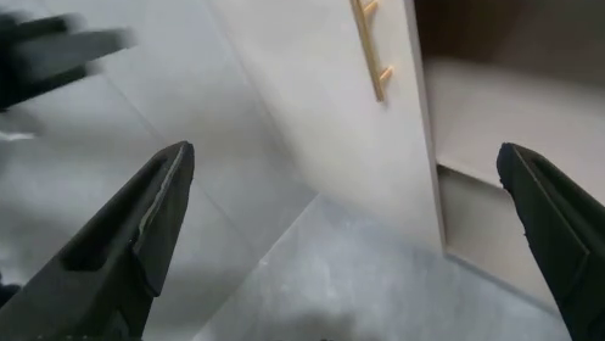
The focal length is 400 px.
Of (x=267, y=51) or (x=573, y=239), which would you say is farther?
(x=267, y=51)

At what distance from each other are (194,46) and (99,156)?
0.256 m

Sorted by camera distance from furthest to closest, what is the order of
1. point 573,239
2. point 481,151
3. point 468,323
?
point 468,323
point 481,151
point 573,239

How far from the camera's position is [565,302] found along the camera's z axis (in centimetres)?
8.5

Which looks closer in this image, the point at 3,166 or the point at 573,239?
the point at 573,239

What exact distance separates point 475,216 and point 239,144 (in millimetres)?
539

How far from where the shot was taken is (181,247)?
90.8cm

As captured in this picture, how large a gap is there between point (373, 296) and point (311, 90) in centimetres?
53.2

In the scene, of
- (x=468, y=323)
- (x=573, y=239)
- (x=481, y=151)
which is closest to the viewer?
(x=573, y=239)

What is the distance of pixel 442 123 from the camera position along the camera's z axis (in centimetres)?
65.3

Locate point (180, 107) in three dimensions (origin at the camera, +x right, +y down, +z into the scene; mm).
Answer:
(-232, -120, 767)

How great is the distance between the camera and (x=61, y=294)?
6.9 centimetres

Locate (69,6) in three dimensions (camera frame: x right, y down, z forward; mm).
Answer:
(-337, -238, 582)

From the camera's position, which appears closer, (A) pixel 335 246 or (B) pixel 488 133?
(B) pixel 488 133

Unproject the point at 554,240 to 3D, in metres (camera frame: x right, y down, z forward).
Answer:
(0.058, 0.016, 0.089)

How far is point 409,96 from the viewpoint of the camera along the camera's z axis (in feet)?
1.666

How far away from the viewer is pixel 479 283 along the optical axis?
2.851 feet

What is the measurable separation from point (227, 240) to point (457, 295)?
0.554 meters

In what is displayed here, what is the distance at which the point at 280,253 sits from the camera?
110.3 cm

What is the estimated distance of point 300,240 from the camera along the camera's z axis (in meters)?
1.105

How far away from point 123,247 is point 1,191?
0.698 meters

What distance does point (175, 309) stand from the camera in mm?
971

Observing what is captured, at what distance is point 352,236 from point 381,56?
64.8 cm
